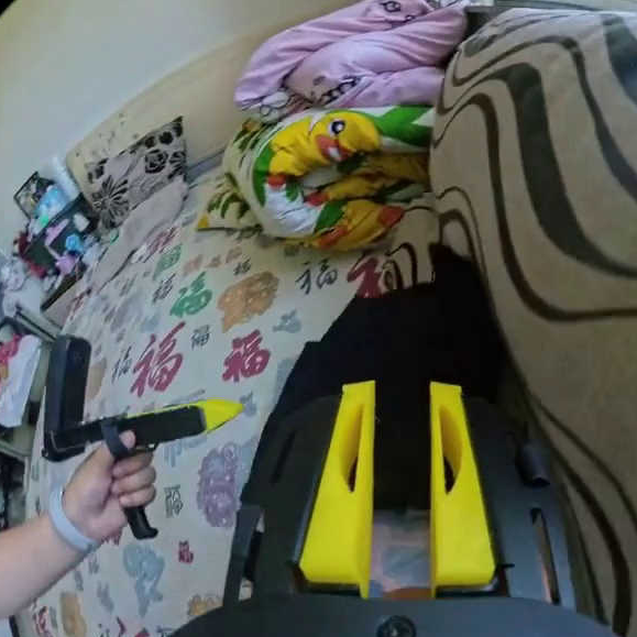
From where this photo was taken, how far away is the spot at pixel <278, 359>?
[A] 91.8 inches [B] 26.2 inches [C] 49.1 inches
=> [B] 26.2 inches
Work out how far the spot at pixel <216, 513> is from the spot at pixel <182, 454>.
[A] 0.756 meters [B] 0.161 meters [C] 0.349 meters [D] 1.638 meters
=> [B] 0.161 meters
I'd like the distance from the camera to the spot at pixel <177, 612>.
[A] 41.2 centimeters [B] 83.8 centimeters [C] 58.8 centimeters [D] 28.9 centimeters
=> [A] 41.2 centimeters
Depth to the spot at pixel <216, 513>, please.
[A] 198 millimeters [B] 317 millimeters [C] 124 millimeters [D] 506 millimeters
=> [D] 506 millimeters
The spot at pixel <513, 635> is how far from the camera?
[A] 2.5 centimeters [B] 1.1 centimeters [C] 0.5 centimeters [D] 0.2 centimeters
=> [A] 2.5 centimeters
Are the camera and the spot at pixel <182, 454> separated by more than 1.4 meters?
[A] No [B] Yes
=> [A] No
